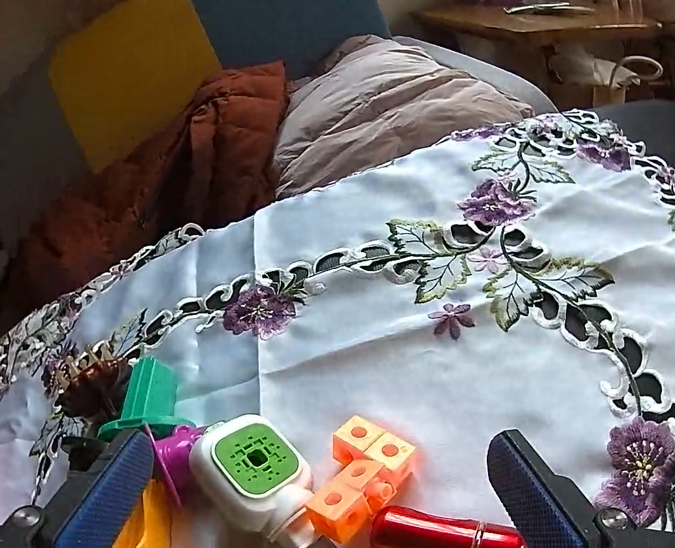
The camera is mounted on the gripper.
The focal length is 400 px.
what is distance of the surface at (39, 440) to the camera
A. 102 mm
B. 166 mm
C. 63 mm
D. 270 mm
D. 270 mm
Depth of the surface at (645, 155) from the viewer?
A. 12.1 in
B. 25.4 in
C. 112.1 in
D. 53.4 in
A. 12.1 in
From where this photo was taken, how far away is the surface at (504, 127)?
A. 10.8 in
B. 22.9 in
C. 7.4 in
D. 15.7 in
D. 15.7 in
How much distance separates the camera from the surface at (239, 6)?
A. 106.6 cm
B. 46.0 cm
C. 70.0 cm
C. 70.0 cm
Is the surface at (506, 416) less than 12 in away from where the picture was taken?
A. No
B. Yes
B. Yes
